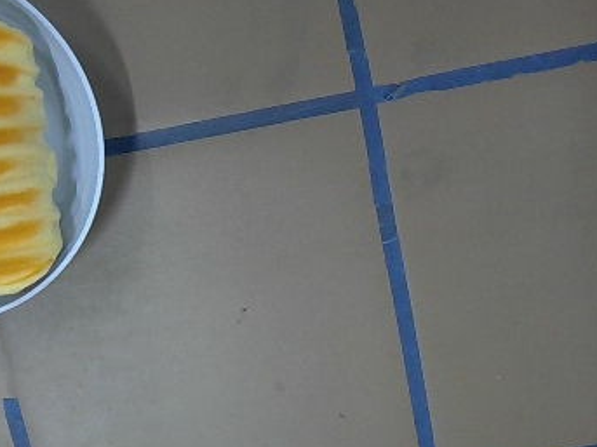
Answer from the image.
sensor-to-spot at (42, 406) distance (mm)	501
the spot at (21, 159) z-depth (mm)	440
distance from camera to the spot at (402, 346) (mm)	485
the spot at (596, 96) depth (from camera) (mm)	455
the spot at (288, 183) to the spot at (263, 218) straight line (mm)	25
range the spot at (42, 406) to the spot at (402, 346) (mm)	224
